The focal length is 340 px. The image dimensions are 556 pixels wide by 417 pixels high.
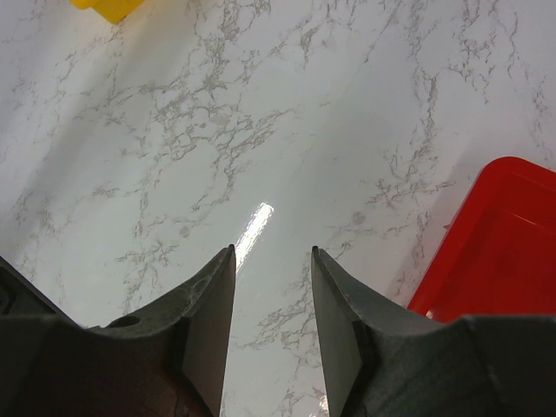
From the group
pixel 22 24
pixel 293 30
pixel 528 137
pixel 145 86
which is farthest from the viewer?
pixel 22 24

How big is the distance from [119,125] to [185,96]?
9.6 centimetres

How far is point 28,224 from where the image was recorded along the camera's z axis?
0.445 meters

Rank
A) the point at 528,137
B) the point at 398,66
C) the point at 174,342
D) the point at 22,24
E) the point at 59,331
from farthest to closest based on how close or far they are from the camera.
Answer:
the point at 22,24, the point at 398,66, the point at 528,137, the point at 174,342, the point at 59,331

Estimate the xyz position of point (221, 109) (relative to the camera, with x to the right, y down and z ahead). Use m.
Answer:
(-0.064, -0.117, 0.398)

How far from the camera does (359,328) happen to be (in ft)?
0.225

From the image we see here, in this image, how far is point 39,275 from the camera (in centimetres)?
43.0

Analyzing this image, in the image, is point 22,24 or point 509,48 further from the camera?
point 22,24

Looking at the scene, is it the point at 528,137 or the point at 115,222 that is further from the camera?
the point at 115,222

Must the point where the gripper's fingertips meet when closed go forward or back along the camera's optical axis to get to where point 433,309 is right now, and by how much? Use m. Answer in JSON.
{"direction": "forward", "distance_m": 0.164}

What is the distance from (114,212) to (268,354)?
0.249m

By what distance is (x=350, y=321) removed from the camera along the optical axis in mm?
73

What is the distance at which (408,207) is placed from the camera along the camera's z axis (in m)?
0.335

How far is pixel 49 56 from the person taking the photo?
1.555ft

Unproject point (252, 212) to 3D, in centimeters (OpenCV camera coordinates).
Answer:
(-2.6, 0.3, 37.3)

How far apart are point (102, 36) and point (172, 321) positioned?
0.510 meters

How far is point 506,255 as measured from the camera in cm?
30.5

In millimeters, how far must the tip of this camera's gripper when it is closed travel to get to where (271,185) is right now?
227

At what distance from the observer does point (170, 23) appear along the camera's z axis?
432mm

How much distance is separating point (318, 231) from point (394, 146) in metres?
0.117

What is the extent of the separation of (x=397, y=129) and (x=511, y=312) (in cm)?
19.9

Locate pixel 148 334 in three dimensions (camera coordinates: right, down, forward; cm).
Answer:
(-2.2, 2.2, 5.8)

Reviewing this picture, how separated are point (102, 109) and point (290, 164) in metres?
0.266

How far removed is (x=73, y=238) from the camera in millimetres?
425

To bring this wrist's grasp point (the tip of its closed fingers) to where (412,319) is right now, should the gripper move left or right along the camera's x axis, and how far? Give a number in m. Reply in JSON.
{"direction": "right", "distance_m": 0.032}

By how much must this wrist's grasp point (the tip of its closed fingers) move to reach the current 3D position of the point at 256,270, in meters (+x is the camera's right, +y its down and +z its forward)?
(-0.019, 0.045, 0.214)

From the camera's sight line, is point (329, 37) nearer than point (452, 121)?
No
